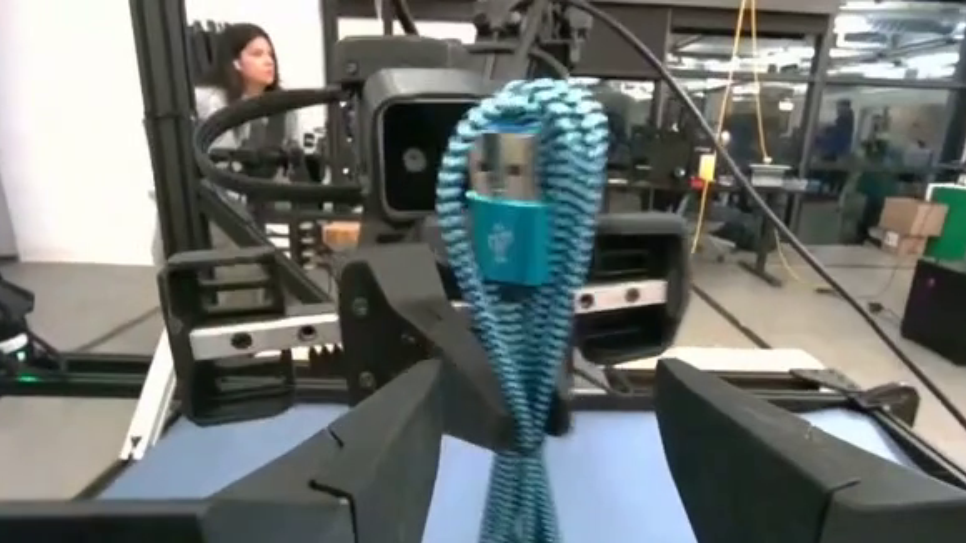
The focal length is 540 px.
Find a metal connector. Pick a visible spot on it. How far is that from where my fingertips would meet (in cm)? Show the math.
Where the fingertips would meet: pixel (564, 389), depth ≈ 10.9 cm
Metal connector: pixel (505, 149), depth ≈ 9.5 cm
Ahead = object depth − fingertip depth = 9.5 − 10.9 = -1.4 cm
Right of the fingertips ≈ -1.2 cm
Down from the fingertips ≈ -4.4 cm
Distance = √(ahead² + right² + down²) = √((-1.4)² + (-1.2)² + (-4.4)²) = 4.8 cm
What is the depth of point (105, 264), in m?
3.719
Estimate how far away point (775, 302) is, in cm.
341.4
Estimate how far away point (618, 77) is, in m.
3.856
